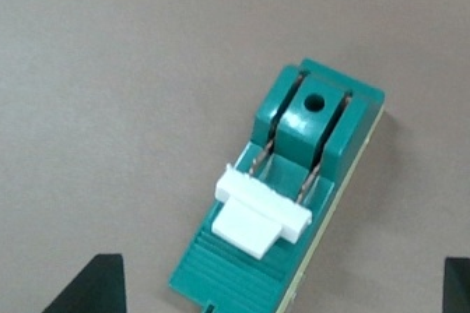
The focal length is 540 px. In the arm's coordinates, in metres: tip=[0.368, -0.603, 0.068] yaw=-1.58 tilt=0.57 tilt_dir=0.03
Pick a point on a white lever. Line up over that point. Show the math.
White lever: at (262, 206)
Spot straight below the gripper: (299, 311)
Offset right in the image ≈ -0.011 m
Offset up in the image ≈ 0.034 m
Image right, in the arm's axes = (cos(yaw), sin(yaw)) = (cos(-1.58), sin(-1.58)) = (-0.009, -1.000)
Image up, in the arm's axes = (-sin(yaw), cos(yaw)) = (1.000, -0.009)
Move = offset right × image right + offset up × image up = -0.011 × (-0.009, -1.000) + 0.034 × (1.000, -0.009) = (0.034, 0.011) m
Target = tip + move = (0.368, -0.603) + (0.034, 0.011) = (0.402, -0.592) m
Length of the move = √(0.034² + 0.011²) = 0.036 m
Already lined up (within 0.02 m)? 0.036 ≥ 0.02, so no
